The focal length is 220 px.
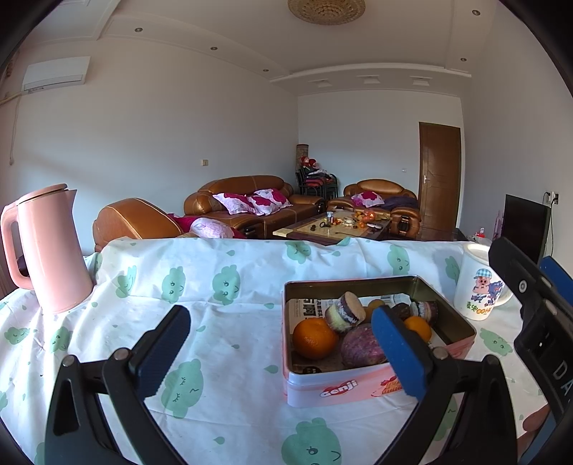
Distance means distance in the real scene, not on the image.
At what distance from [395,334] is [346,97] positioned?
196.22 inches

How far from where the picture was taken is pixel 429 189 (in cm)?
346.9

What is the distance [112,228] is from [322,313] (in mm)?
1437

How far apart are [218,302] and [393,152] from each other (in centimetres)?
445.7

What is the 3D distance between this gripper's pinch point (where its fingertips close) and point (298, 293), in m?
0.16

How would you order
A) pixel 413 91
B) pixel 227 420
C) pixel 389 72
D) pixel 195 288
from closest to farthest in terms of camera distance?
pixel 227 420
pixel 195 288
pixel 389 72
pixel 413 91

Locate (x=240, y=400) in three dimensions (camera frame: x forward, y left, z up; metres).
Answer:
(0.155, 0.035, -0.138)

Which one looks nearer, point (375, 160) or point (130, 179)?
point (130, 179)

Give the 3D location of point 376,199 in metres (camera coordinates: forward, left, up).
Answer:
(3.322, -1.592, 0.750)

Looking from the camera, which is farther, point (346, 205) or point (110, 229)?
point (346, 205)

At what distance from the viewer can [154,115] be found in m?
1.93

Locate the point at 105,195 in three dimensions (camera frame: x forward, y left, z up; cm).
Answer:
(169.3, 180.4, 51.4)

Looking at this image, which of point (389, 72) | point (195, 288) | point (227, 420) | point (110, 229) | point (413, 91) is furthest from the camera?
point (413, 91)

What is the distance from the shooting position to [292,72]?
3.11 metres

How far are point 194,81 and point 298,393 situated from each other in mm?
3338

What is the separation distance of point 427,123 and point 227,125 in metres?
3.72

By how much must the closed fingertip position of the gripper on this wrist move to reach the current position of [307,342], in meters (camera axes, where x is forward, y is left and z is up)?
(0.063, -0.027, -0.058)

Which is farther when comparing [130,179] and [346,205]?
[346,205]

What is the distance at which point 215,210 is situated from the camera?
2.47m

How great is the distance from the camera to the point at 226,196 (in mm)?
2524

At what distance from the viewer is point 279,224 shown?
2.61m

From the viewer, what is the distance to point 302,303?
286 millimetres

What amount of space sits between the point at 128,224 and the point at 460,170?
4971 mm

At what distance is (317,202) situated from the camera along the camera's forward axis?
11.823ft

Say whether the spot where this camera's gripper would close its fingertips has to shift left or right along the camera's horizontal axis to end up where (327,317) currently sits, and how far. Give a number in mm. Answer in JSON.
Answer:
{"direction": "right", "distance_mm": 47}

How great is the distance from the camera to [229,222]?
6.855ft

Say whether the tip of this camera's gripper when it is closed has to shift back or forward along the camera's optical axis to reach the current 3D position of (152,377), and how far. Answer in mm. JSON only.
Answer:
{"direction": "back", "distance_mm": 73}
